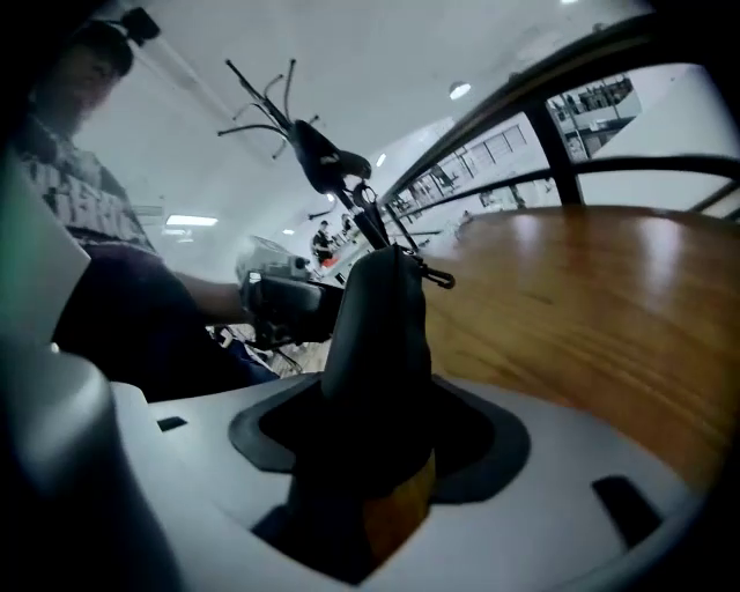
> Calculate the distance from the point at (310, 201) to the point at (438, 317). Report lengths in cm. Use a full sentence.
The actual distance between the point at (310, 201) and the point at (438, 317) is close to 468.2 centimeters.
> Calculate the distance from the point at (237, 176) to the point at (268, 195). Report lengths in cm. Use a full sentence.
The actual distance between the point at (237, 176) and the point at (268, 195) is close to 88.2 centimeters.
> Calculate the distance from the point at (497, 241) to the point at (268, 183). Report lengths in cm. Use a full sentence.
The actual distance between the point at (497, 241) and the point at (268, 183) is close to 467.7 centimeters.
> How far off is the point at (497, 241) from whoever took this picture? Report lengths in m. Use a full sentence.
In this image, the depth of the point at (497, 241) is roughly 0.340 meters.
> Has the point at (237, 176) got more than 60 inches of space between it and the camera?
yes
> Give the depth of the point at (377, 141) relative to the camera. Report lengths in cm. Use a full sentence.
The point at (377, 141) is at a depth of 358.0 centimeters.
